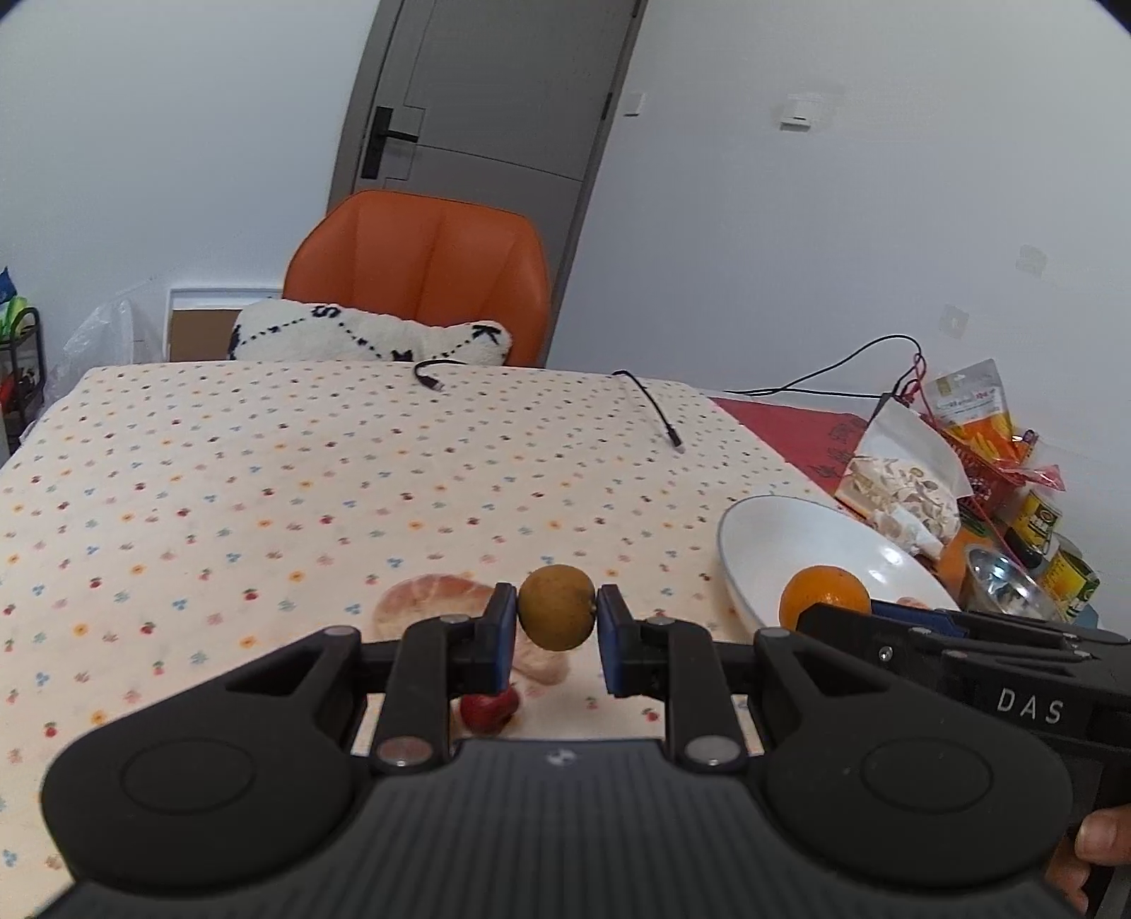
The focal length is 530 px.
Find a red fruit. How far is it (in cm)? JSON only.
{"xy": [485, 712], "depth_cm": 18.2}
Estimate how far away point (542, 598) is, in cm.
14.3
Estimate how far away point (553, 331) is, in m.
1.909
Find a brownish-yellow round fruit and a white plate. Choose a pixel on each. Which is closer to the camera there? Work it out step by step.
Brownish-yellow round fruit: at (555, 598), depth ≈ 14.3 cm
White plate: at (771, 537), depth ≈ 34.4 cm
Comparison: 14.3 < 34.4
Closer to the camera: brownish-yellow round fruit
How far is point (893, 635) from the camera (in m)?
0.129
